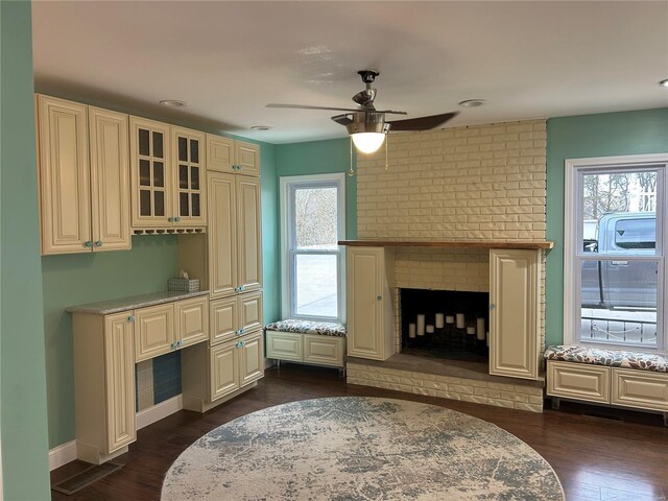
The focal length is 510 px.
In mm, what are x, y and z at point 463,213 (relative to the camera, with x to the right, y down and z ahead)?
(1248, -356, 4859)

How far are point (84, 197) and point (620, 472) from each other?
3.92 metres

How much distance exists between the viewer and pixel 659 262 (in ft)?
14.2

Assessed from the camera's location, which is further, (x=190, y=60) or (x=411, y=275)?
(x=411, y=275)

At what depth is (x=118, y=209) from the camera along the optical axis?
11.5 ft

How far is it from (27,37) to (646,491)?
375 cm

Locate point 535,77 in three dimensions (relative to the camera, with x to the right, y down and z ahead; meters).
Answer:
(1.30, -1.11, 3.25)

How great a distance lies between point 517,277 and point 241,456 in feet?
9.99

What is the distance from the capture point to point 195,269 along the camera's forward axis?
4.42 meters

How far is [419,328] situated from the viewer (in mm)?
5258

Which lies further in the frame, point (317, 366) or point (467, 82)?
point (317, 366)

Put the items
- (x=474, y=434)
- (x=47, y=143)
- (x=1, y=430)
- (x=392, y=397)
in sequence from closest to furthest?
(x=1, y=430), (x=474, y=434), (x=47, y=143), (x=392, y=397)

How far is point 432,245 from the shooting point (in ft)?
15.4

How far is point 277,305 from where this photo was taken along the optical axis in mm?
5930

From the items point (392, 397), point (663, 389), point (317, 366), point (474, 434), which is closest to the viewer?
point (474, 434)

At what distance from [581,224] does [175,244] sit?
144 inches

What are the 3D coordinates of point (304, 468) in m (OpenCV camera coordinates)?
(-0.12, 0.91, 2.12)

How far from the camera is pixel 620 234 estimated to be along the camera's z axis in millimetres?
4465

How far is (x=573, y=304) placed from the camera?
4.59m

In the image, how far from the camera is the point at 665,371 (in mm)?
3955

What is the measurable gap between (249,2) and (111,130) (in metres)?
1.80

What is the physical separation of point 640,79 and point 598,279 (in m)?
1.88

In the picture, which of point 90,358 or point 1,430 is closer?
point 1,430
